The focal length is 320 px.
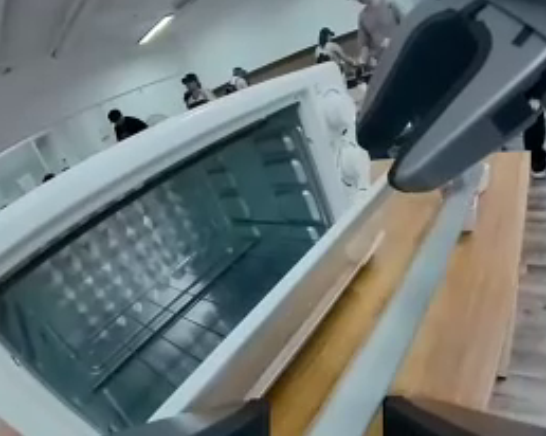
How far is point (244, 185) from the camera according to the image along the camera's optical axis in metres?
0.45

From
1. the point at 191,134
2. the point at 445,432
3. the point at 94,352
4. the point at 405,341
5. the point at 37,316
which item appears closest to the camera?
the point at 445,432

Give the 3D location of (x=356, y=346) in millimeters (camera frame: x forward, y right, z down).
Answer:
(316, 87, 138)

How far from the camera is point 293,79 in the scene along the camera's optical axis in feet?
1.00

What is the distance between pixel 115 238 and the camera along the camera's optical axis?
426 millimetres

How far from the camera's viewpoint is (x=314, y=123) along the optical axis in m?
0.33

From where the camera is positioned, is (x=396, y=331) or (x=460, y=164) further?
(x=460, y=164)

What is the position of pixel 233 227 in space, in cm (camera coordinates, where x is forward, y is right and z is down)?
(52.7, -6.5, 1.5)

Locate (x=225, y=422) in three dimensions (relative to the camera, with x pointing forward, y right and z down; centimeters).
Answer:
(7.4, -1.4, 5.3)

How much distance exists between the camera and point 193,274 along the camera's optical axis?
0.51 metres

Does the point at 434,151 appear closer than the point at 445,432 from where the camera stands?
No

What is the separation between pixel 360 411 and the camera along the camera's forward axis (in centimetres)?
9.1

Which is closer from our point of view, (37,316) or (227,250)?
(37,316)

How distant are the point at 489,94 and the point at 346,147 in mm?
249

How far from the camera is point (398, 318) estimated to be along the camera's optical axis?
11.0 centimetres

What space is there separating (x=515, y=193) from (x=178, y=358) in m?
0.56

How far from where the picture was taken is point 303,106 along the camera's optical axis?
0.32 metres

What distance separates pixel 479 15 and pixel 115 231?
0.45 meters

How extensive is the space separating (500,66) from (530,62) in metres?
0.01

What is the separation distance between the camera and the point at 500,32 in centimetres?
11.1

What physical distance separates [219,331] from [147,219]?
19.2 centimetres

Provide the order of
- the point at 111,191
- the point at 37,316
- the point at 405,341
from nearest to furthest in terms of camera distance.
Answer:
the point at 405,341 < the point at 111,191 < the point at 37,316

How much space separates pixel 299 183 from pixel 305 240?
8.8 centimetres
